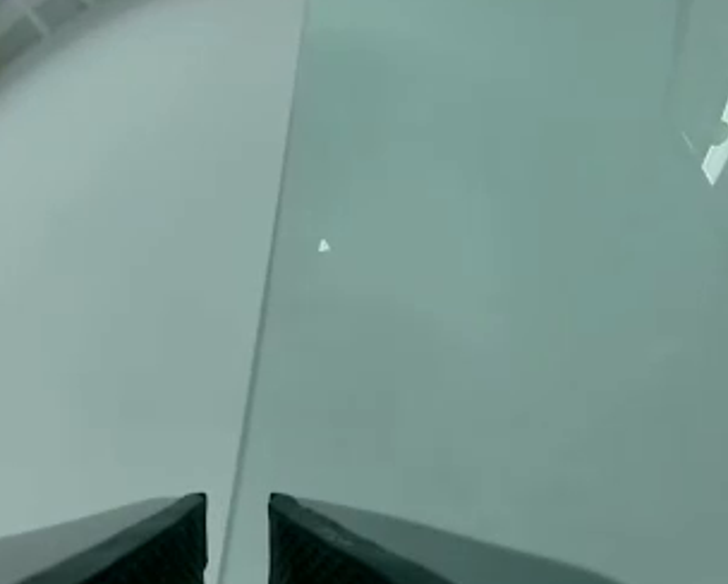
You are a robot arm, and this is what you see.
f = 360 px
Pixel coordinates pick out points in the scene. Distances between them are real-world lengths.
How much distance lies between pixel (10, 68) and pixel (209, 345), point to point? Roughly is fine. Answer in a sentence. In the real scene, pixel (10, 68) and pixel (209, 345) are separated by 219 cm, point to point.
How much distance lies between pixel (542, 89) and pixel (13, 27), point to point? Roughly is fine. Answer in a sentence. In the real scene, pixel (542, 89) and pixel (13, 27) are separated by 260 cm, point to point.
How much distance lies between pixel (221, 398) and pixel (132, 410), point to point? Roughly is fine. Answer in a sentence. In the real scene, pixel (221, 398) and pixel (132, 410) are separated by 12 cm, point to point.
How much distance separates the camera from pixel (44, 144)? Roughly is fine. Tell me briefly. Looking through the camera, pixel (44, 144) is about 64 cm away.
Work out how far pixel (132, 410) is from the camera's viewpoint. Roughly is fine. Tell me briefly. Pixel (132, 410) has a depth from the camera of 35 cm.
